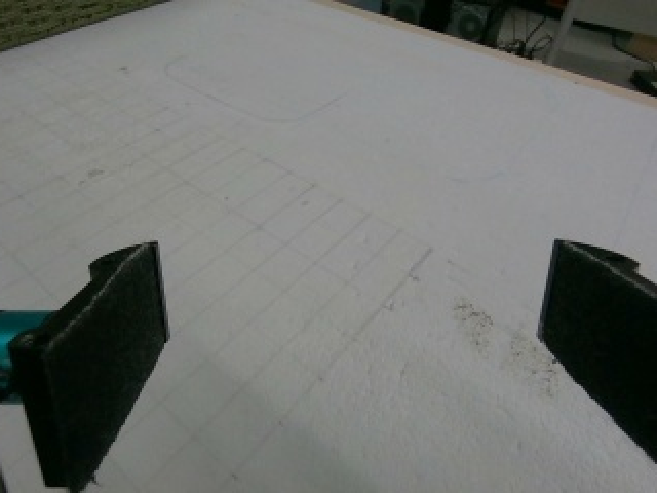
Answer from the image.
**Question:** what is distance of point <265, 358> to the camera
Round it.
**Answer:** 18 cm

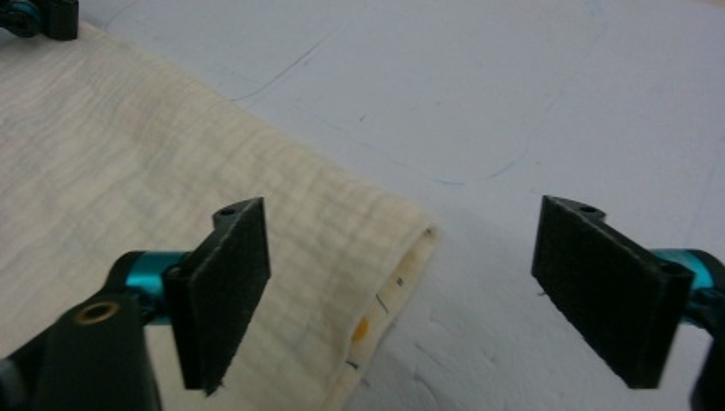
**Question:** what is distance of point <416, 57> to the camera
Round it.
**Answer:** 21 cm

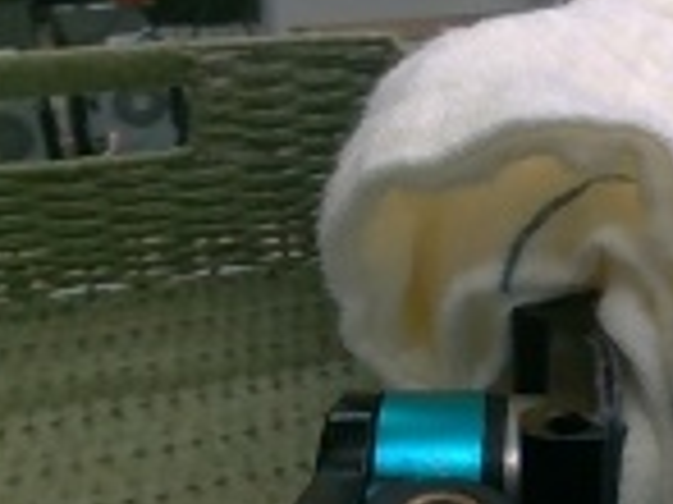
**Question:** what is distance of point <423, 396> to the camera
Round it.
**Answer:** 9 cm

